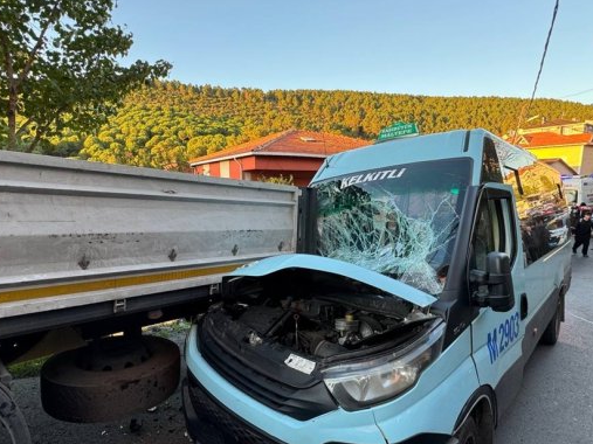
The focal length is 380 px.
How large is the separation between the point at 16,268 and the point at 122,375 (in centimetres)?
113

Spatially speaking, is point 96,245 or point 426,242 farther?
point 426,242

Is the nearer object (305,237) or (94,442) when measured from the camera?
(94,442)

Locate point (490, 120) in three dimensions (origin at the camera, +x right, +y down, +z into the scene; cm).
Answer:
(2715, -1405, 5592)

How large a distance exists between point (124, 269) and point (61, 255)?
401 millimetres

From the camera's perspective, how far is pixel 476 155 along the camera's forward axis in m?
2.97

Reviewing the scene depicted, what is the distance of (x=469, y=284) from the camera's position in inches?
93.1

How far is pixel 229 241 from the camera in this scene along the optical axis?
3364 mm

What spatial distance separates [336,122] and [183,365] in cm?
5235

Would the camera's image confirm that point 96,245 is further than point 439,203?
No

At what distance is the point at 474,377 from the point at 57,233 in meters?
2.56

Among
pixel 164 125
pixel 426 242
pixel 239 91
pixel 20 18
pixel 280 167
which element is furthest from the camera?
pixel 239 91

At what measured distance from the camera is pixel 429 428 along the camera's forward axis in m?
1.83

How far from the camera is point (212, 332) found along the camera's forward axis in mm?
2611

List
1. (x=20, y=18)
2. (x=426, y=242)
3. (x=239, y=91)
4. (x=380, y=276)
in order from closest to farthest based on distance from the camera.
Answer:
(x=380, y=276) < (x=426, y=242) < (x=20, y=18) < (x=239, y=91)

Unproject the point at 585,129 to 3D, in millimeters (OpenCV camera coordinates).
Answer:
(38210, -12175, 53170)

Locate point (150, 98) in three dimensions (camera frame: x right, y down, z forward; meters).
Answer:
(-27.09, -22.58, 71.45)

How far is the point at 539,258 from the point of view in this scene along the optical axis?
409 centimetres

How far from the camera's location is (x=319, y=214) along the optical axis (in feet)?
12.8

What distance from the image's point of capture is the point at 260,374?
2.09 meters

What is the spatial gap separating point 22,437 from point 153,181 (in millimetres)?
1642

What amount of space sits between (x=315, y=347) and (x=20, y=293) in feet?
5.51

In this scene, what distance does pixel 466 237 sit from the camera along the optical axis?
99.1 inches
